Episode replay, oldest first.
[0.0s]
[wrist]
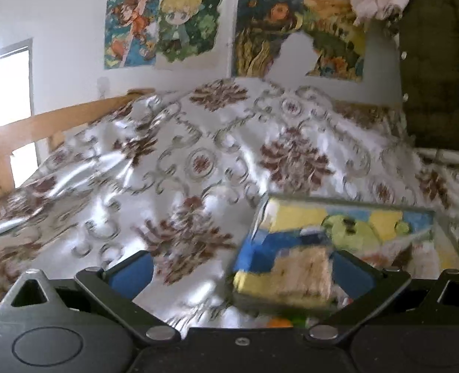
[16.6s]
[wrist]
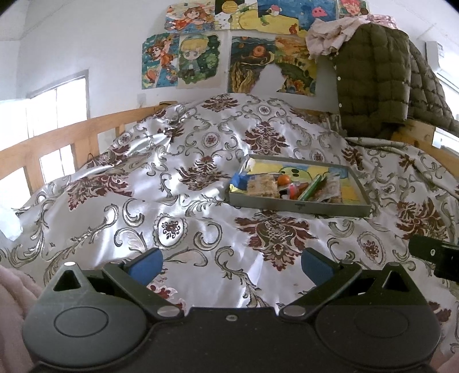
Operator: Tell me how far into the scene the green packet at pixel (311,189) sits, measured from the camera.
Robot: 49.9 centimeters
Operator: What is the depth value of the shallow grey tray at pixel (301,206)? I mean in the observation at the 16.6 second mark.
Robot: 47.5 centimeters
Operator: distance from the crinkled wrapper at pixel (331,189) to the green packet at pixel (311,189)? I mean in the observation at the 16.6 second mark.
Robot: 5.0 centimeters
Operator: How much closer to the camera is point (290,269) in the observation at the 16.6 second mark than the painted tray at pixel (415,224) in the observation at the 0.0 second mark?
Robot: 11.6 centimeters
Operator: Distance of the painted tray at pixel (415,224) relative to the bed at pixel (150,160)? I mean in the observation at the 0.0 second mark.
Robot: 55.0 centimeters
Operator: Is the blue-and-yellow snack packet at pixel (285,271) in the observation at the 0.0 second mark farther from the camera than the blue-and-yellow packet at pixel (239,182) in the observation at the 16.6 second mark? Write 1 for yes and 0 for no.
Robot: 0
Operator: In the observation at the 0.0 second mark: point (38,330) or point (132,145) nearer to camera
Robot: point (38,330)
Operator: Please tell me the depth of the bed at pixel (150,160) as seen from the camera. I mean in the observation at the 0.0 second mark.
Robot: 57.5 centimeters
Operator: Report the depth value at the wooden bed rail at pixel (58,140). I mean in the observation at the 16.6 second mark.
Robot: 40.6 centimeters
